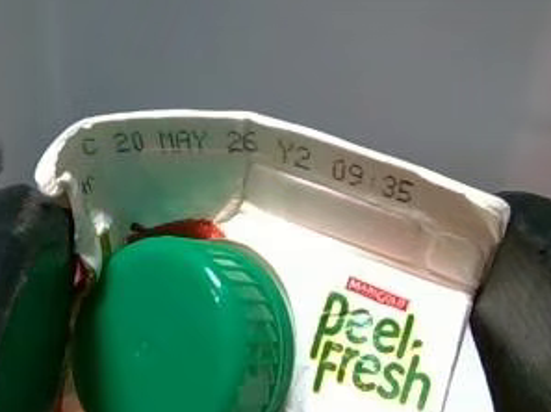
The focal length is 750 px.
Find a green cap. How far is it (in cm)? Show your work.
Position in the image: (182, 338)
Edge pixels: (73, 350), (294, 350)
Size in pixels = 294 - 73 = 221 px
True size ~ 2.7 cm
Depth = focal length * true size / size in pixels = 750 * 2.7 / 221 = 9.2 cm
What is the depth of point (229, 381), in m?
0.08
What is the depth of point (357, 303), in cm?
9.4
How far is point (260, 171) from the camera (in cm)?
10.0
